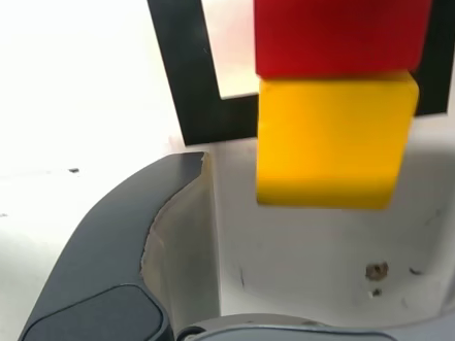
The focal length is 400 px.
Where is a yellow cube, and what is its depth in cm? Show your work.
Location: (334, 139)
Endpoints: (258, 141), (407, 141)
Size in the image = 407 - 258 = 149 px
Real size ≈ 4.0 cm
Depth = focal length * real size / size in the image = 400 * 4.0 / 149 = 10.7 cm
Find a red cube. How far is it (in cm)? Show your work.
Location: (343, 7)
Endpoints: (254, 12), (429, 12)
Size in the image = 429 - 254 = 175 px
Real size ≈ 4.0 cm
Depth = focal length * real size / size in the image = 400 * 4.0 / 175 = 9.1 cm
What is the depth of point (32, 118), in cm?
16.5
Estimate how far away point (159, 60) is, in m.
0.14
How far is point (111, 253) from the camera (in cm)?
8.4
